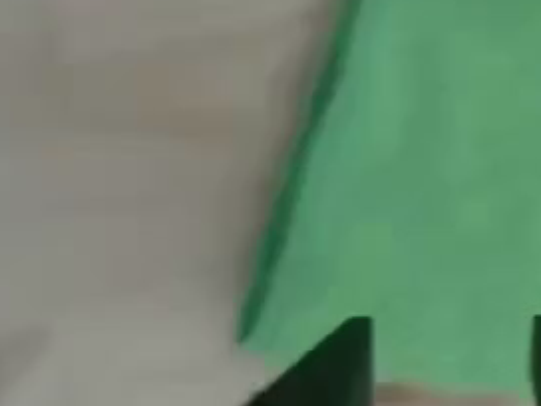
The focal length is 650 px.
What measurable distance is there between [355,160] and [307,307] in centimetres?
4.5

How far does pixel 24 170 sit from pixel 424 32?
9.9 centimetres

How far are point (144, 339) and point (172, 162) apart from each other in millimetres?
51

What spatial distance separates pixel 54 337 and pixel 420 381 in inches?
4.26

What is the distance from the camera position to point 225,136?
16.3 cm

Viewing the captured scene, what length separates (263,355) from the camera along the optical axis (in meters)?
0.188

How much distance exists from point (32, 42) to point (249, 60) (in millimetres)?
45

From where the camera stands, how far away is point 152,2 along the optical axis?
0.150 meters

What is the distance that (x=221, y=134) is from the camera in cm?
16.3

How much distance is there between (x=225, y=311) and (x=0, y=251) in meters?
0.056

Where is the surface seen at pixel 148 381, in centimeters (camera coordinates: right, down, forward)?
(-3.3, 5.0, 18.6)

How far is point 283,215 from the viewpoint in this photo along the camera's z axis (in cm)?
17.3

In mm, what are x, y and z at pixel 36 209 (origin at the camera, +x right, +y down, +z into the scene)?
(-53, 2, 164)

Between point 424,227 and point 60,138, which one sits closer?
point 60,138

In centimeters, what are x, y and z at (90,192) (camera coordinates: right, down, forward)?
(-4.1, -0.2, 16.3)

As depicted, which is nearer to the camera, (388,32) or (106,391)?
(388,32)

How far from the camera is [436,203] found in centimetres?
17.8

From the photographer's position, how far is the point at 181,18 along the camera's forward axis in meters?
0.152

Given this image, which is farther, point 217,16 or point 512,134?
point 512,134

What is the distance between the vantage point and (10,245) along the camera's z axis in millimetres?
166

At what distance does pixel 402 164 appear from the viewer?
0.564ft
